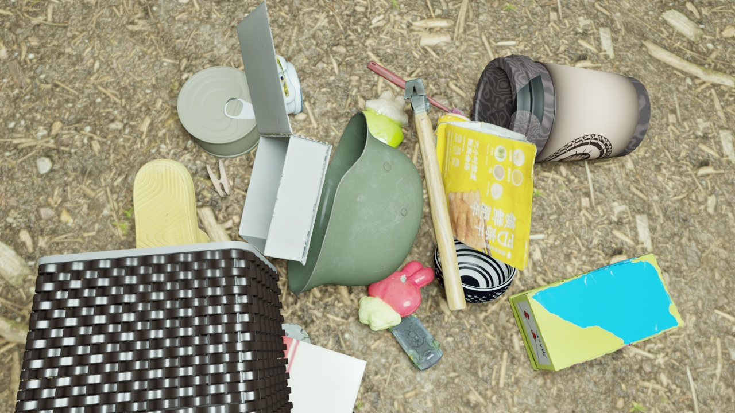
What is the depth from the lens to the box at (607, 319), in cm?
79.9
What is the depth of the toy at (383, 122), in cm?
86.6
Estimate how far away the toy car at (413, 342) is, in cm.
78.9
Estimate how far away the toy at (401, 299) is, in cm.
78.5
